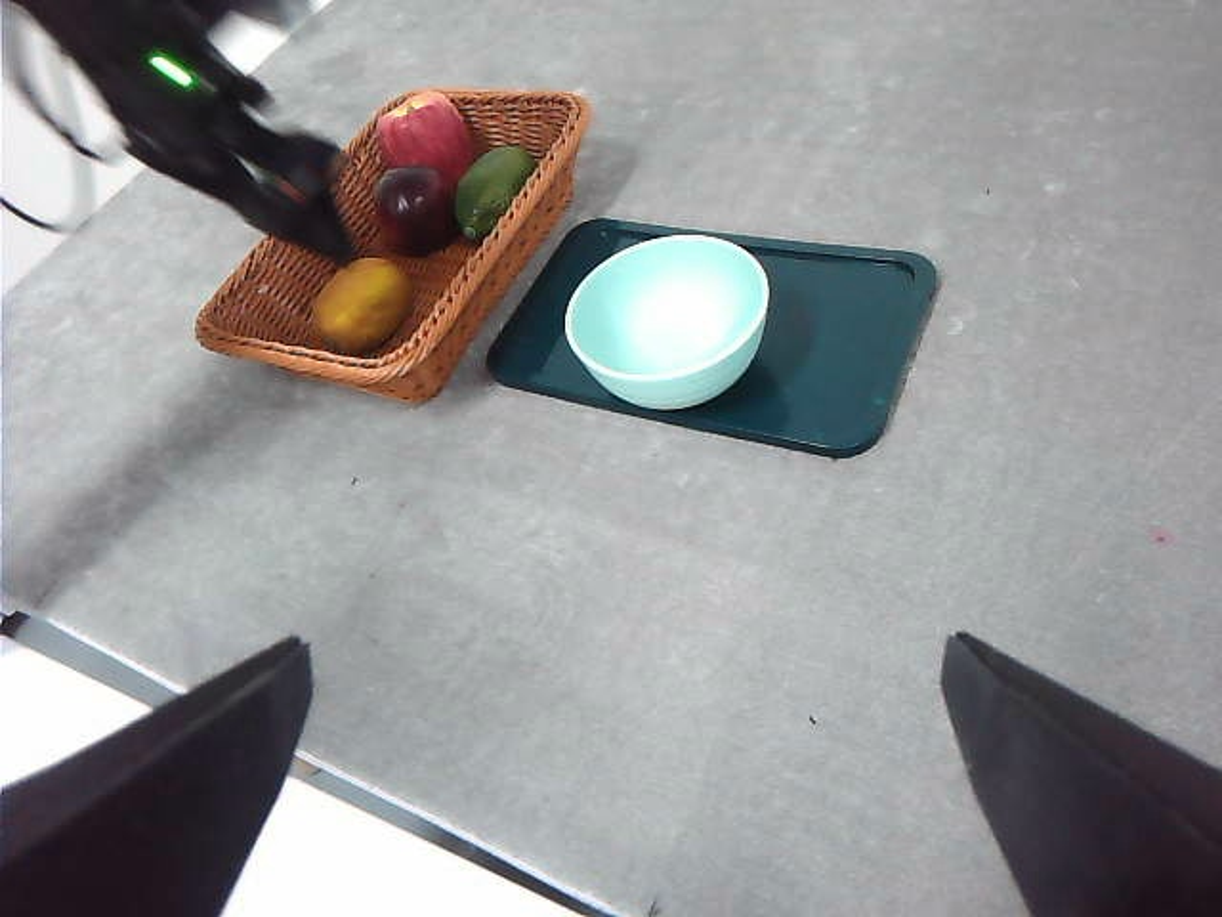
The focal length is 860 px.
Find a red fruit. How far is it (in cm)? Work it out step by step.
Position in the image: (422, 132)
Opposite edges: (381, 117), (472, 151)
Apparent span = √((472 − 381)² + (151 − 117)²) = 97 px
Actual span ≈ 7.3 cm
Distance = focal length × actual span ÷ apparent span = 860 × 7.3 ÷ 97 = 64.7 cm
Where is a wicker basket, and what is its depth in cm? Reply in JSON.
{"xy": [256, 319], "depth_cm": 62.2}
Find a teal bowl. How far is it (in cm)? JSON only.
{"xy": [663, 323], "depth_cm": 55.4}
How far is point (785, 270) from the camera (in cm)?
57.8
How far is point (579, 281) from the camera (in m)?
0.620
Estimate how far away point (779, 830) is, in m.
0.374
